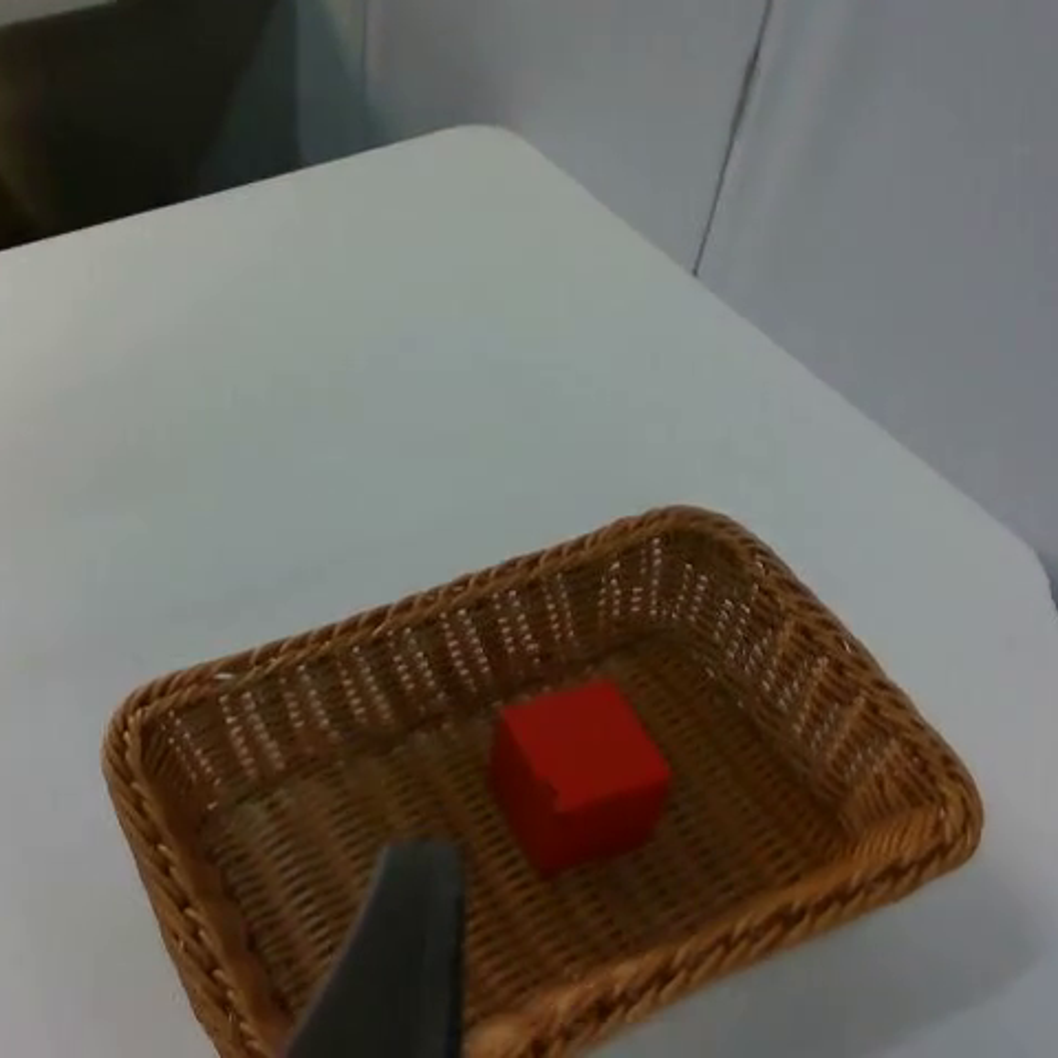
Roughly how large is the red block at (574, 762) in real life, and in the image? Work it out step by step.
Physical span ≈ 6.6 cm
Edge pixels: (552, 694), (606, 855)
Span in the image = √((606 − 552)² + (855 − 694)²) = 170 px
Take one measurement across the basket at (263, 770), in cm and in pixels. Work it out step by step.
Physical span ≈ 29.9 cm
Edge pixels: (163, 934), (893, 684)
Span in the image = √((893 − 163)² + (934 − 684)²) = 772 px
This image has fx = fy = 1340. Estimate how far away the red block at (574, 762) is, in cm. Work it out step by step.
Depth = focal length × physical span ÷ span in the image = 1340 × 6.6 ÷ 170 = 52.0 cm
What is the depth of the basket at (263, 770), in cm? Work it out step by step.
Depth = focal length × physical span ÷ span in the image = 1340 × 29.9 ÷ 772 = 51.9 cm
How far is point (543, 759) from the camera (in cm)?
49.5
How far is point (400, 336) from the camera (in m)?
0.771
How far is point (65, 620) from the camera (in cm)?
61.1
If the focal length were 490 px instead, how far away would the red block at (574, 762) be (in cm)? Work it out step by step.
Depth = focal length × physical span ÷ span in the image = 490 × 6.6 ÷ 170 = 19.0 cm
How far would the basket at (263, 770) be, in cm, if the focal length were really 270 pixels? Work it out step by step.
Depth = focal length × physical span ÷ span in the image = 270 × 29.9 ÷ 772 = 10.5 cm
